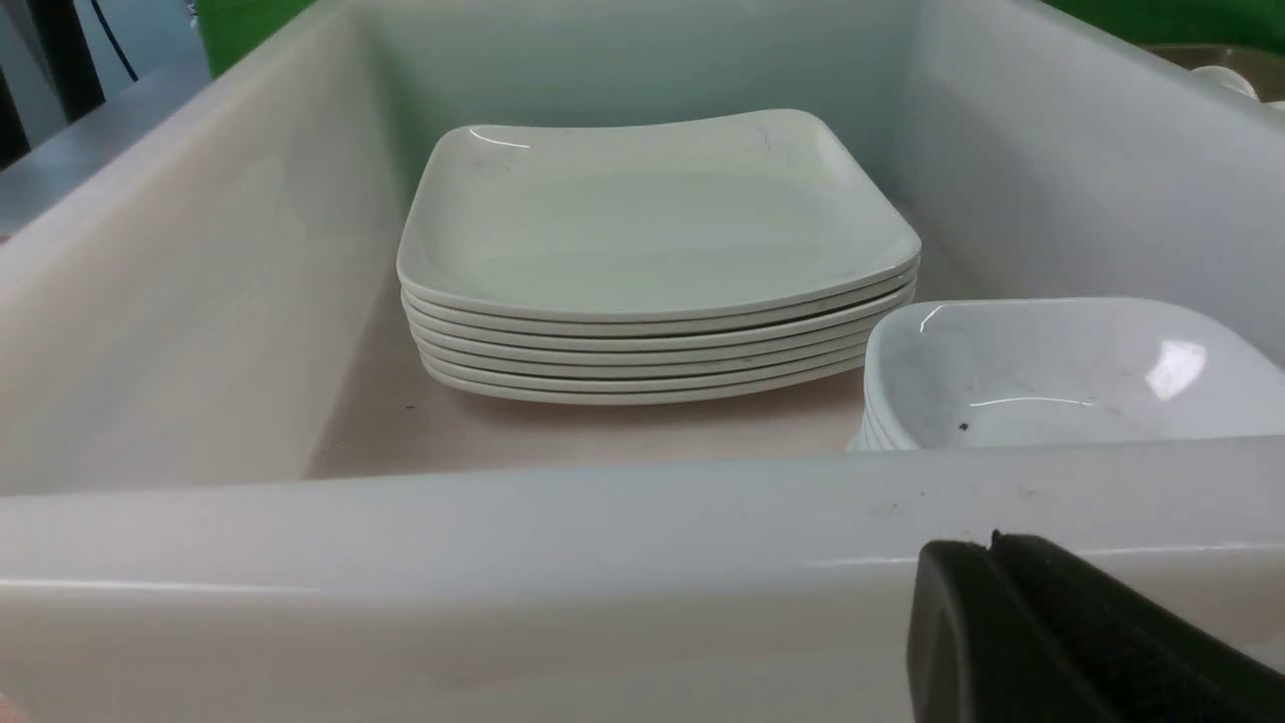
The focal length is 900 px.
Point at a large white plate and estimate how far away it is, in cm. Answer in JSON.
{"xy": [720, 217], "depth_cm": 47.8}
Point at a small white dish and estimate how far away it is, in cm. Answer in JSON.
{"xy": [1046, 370], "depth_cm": 30.2}
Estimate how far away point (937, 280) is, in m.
0.505
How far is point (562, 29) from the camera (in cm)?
55.0
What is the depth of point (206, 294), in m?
0.317
